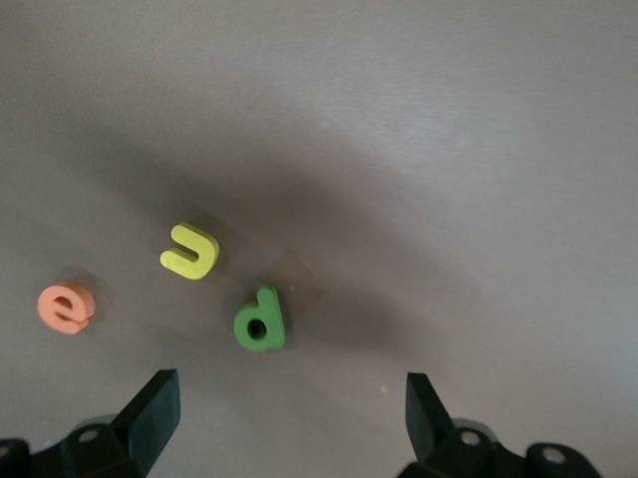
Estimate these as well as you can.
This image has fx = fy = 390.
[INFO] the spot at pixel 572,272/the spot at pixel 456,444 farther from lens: The spot at pixel 572,272.
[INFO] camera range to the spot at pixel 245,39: 171 millimeters.
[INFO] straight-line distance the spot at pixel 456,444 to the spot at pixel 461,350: 106 millimeters.
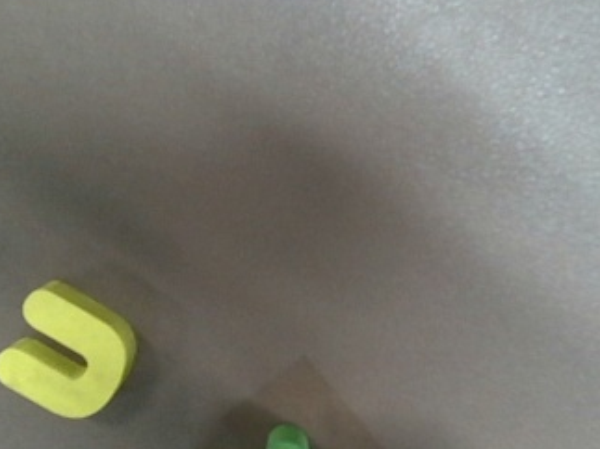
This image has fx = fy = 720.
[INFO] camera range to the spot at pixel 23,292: 151 millimeters.
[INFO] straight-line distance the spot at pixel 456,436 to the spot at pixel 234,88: 85 millimeters.
